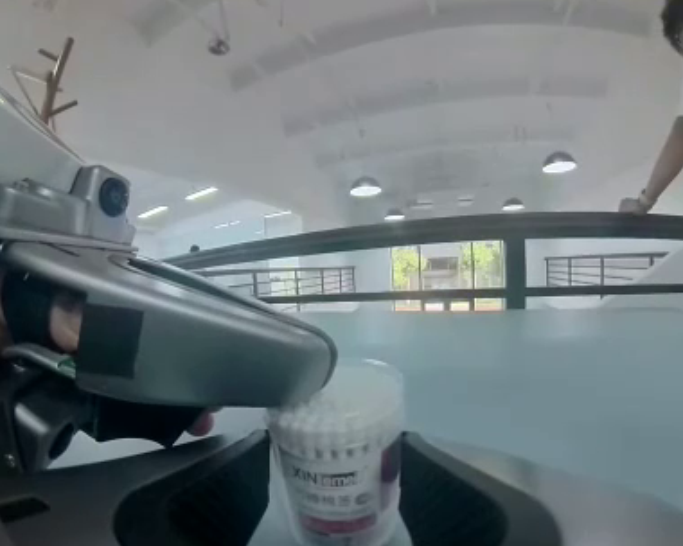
Which one is more distant from the lens: the point at column 137, row 112 or the point at column 385, row 79?
Answer:
The point at column 385, row 79
Which one is more distant from the lens: the point at column 229, row 166 or the point at column 337, row 78?
Answer:
The point at column 229, row 166
Which one is more distant from the lens: the point at column 259, row 176 or the point at column 509, row 189?
Answer:
The point at column 509, row 189
distance from camera to the point at column 144, row 103? Write numbers in words.
Answer:
Eight feet
In the actual world, the point at column 137, row 112 is how far from the point at column 509, row 189? Write numbers in words.
Answer:
Twenty-two feet
Any idea how far the point at column 385, row 79 is from the point at column 259, row 176? Write numbers in words.
Answer:
Nine feet
